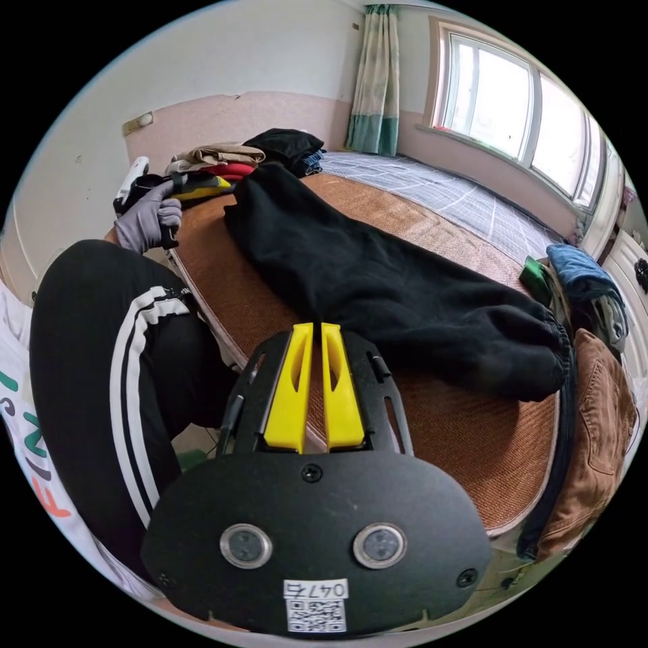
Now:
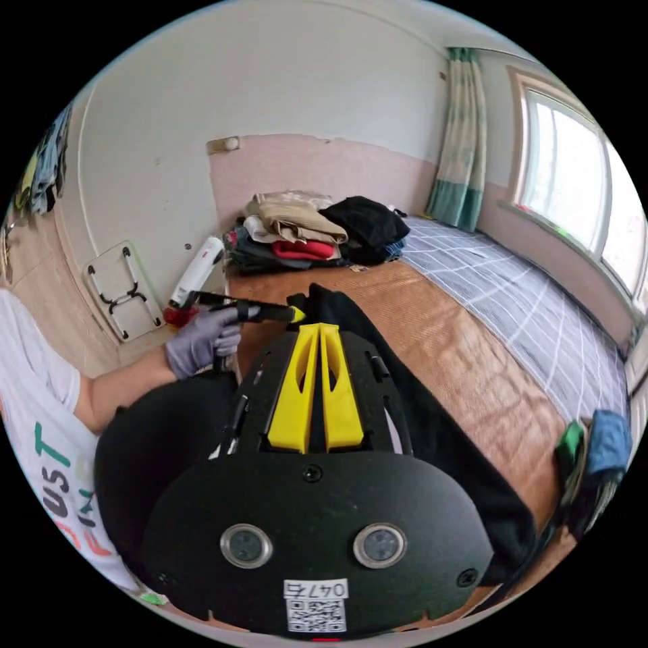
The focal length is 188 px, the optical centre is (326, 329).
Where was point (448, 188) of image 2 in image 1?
[364, 121]
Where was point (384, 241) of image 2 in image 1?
[300, 153]
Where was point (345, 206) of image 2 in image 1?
[259, 138]
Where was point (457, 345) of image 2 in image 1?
[386, 210]
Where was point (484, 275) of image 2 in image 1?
[406, 177]
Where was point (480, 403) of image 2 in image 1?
[421, 240]
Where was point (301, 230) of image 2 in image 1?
[221, 154]
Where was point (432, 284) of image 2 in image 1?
[353, 181]
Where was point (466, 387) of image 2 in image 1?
[403, 231]
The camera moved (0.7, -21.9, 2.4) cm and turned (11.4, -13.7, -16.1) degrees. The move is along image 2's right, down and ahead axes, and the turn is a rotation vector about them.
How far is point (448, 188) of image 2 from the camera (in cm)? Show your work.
Same point in image 1: (364, 121)
Lens distortion: too large to triangulate
Depth ≈ 129.8 cm
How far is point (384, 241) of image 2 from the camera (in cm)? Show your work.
Same point in image 1: (300, 153)
Lens distortion: too large to triangulate
Depth ≈ 61.6 cm
